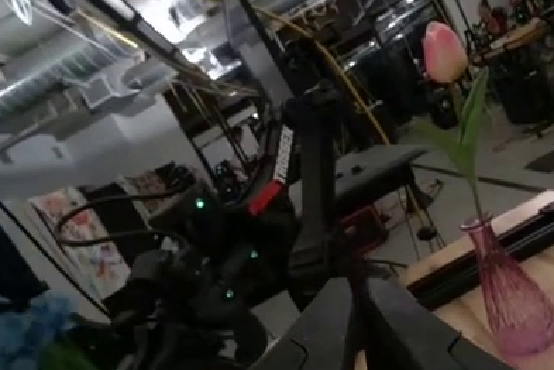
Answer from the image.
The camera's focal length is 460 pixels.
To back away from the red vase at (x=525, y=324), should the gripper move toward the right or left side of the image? left
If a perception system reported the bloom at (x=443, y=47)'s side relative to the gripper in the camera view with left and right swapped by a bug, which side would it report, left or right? left
